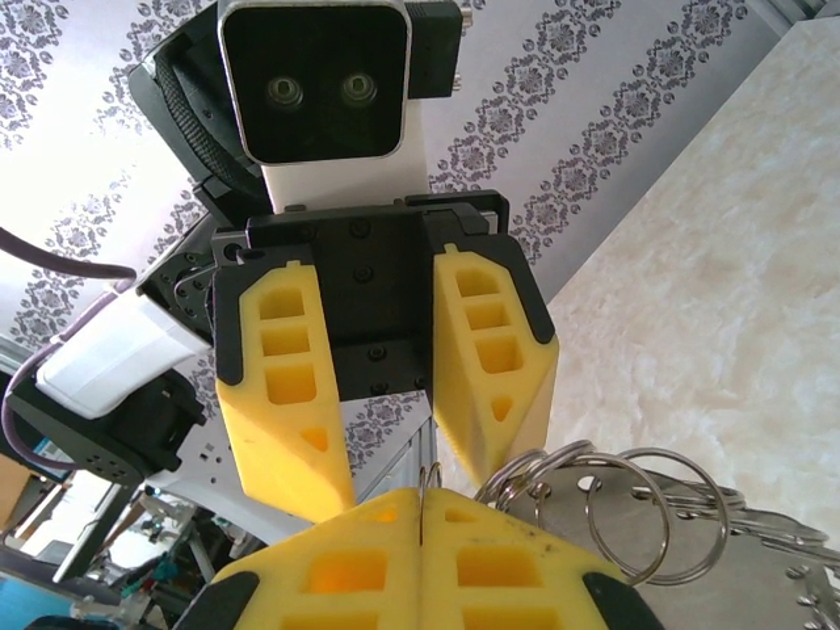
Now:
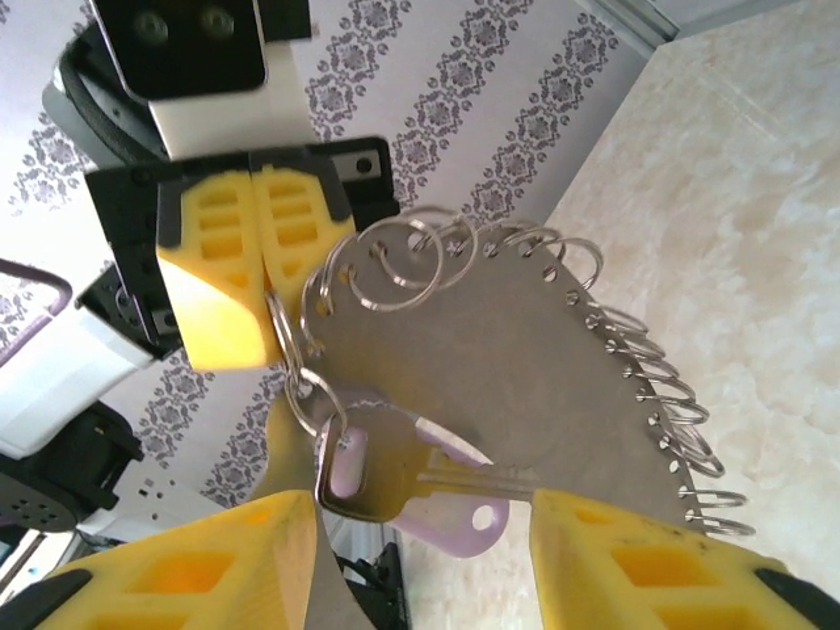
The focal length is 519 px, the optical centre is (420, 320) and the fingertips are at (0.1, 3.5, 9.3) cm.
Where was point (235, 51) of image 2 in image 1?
[372, 117]
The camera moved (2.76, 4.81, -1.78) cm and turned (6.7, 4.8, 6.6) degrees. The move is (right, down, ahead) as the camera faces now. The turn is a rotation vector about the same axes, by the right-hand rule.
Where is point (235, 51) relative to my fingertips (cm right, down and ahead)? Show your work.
Same point in image 1: (372, 117)
Lens distortion: small
Corrected for the turn = (372, 117) rotated by (-6.7, -4.8, -6.6) degrees = (311, 191)
Parallax in y = 191 - 51 = 140 px
Pixels from centre = 191 - 320 = -129 px
Depth = (focal length * move down - pixels from centre * move ahead) / parallax = (519 * 4.81 - (-129) * (-1.78)) / 140 = (2496.39 - 229.62) / 140 = 2266.77 / 140 = 16.2 cm
Right of the camera = (x - centre x) * depth / focal length = (235 - 420) * 16.2 / 519 = -5.8 cm
Down from the camera = (y - centre y) * depth / focal length = (51 - 320) * 16.2 / 519 = -8.4 cm
From the fingertips = (right, down, depth) - fingertips = (-5.8, -8.4, 16.2) - (0.1, 3.5, 9.3) = (-5.9, -11.9, 6.9) cm
Would closing now pinch that exact spot? no
